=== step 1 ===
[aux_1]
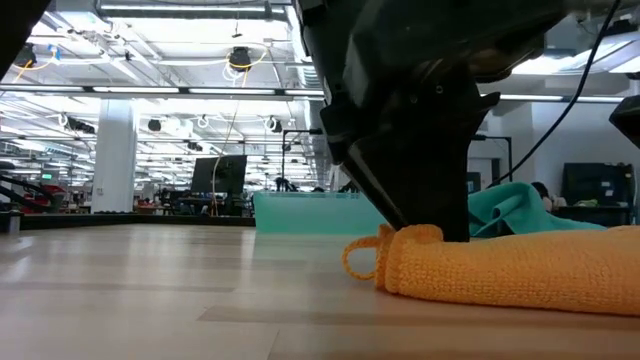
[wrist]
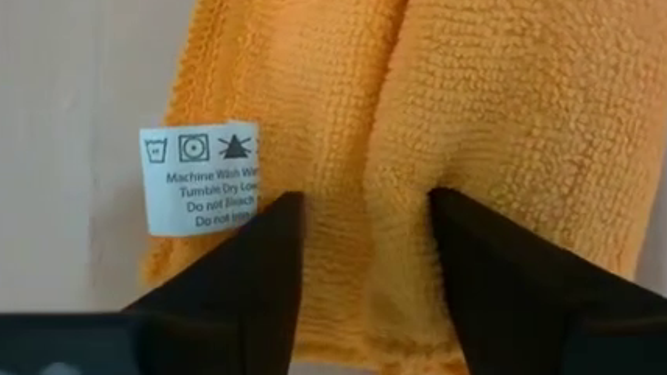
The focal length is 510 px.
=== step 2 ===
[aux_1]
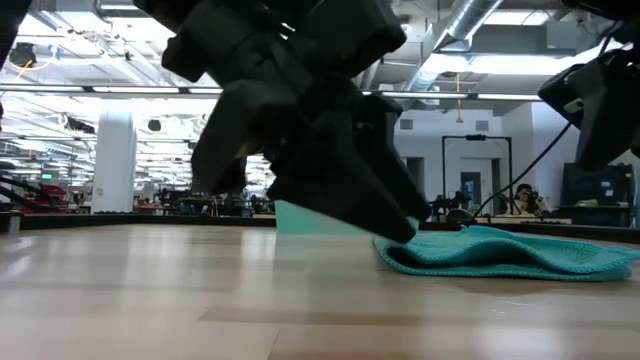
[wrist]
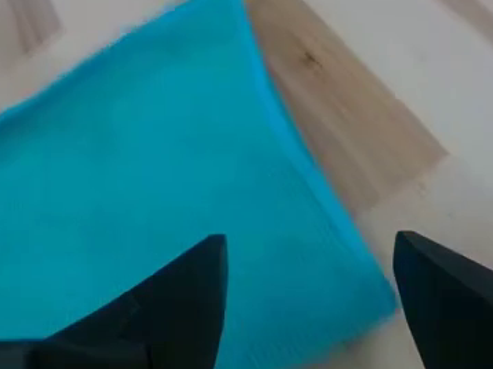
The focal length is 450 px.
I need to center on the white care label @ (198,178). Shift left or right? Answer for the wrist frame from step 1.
left
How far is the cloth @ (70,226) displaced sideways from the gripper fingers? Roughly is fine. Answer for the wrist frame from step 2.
left 8 centimetres
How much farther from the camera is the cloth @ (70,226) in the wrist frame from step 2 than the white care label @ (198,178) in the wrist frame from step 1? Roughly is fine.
5 centimetres
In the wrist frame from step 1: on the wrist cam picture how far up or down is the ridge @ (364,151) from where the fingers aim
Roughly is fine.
up 1 centimetre
